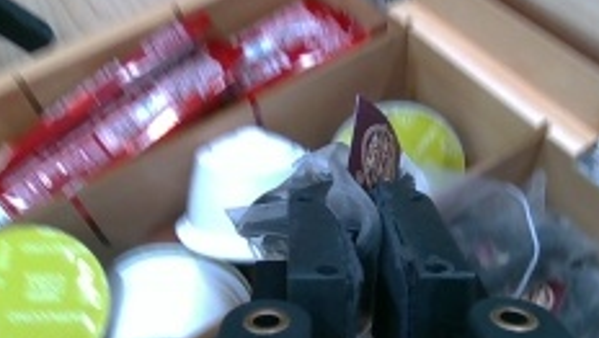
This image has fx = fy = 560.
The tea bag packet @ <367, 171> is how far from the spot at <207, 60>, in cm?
12.4 centimetres.
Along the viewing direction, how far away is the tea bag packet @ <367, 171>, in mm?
125 millimetres.
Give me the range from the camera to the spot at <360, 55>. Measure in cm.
21.4 centimetres.
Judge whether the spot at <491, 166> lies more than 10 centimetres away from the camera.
Yes.
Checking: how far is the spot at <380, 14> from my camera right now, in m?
0.229 metres.
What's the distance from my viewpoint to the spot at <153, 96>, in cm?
22.0 centimetres.
